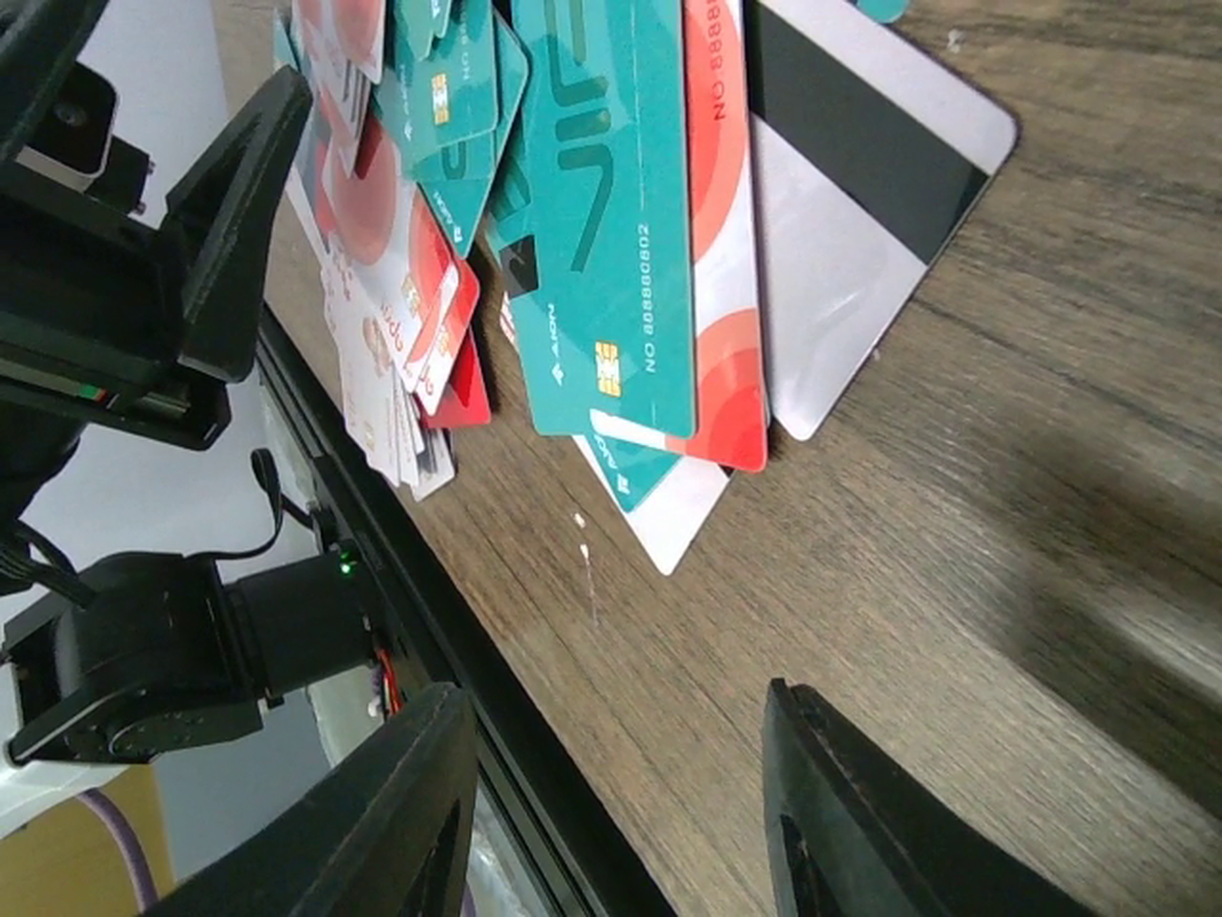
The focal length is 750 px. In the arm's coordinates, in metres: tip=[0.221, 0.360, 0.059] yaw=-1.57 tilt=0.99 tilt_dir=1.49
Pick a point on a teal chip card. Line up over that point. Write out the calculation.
Teal chip card: pixel (455, 199)
Where the gripper would land: (860, 617)
Offset right in the image ~ -0.124 m
Offset up in the image ~ 0.060 m
Image right, in the arm's axes = (cos(yaw), sin(yaw)) = (cos(-1.57), sin(-1.57)) = (0.001, -1.000)
Image up, in the arm's axes = (-sin(yaw), cos(yaw)) = (1.000, 0.001)
Move = offset right * image right + offset up * image up = -0.124 * (0.001, -1.000) + 0.060 * (1.000, 0.001) = (0.060, 0.124) m
New position = tip + move = (0.221, 0.360) + (0.060, 0.124) = (0.281, 0.484) m
Distance to move = sqrt(0.060**2 + 0.124**2) = 0.138 m
Lined up before moving (within 0.02 m)? 0.138 >= 0.02, so no
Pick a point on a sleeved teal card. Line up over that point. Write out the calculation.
Sleeved teal card: pixel (604, 125)
Where the gripper would land: (860, 617)
Offset right in the image ~ -0.064 m
Offset up in the image ~ 0.074 m
Image right, in the arm's axes = (cos(yaw), sin(yaw)) = (cos(-1.57), sin(-1.57)) = (0.001, -1.000)
Image up, in the arm's axes = (-sin(yaw), cos(yaw)) = (1.000, 0.001)
Move = offset right * image right + offset up * image up = -0.064 * (0.001, -1.000) + 0.074 * (1.000, 0.001) = (0.074, 0.064) m
New position = tip + move = (0.221, 0.360) + (0.074, 0.064) = (0.295, 0.424) m
Distance to move = sqrt(0.074**2 + 0.064**2) = 0.098 m
Lined up before moving (within 0.02 m)? 0.098 >= 0.02, so no
